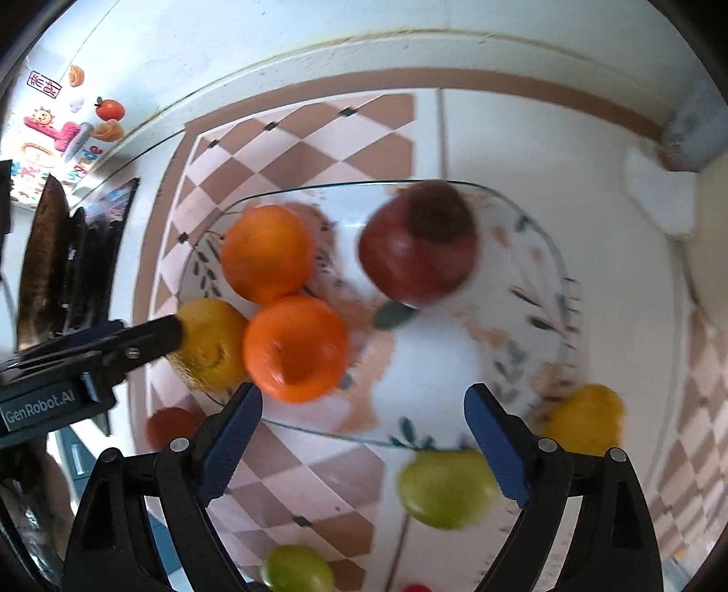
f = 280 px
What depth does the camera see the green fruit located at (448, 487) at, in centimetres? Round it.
12 cm
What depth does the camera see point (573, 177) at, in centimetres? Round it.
16 cm
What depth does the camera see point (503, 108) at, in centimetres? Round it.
18 cm
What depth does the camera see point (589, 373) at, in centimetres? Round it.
14 cm
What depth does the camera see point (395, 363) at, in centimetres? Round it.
17 cm
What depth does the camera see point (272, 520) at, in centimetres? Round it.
19 cm
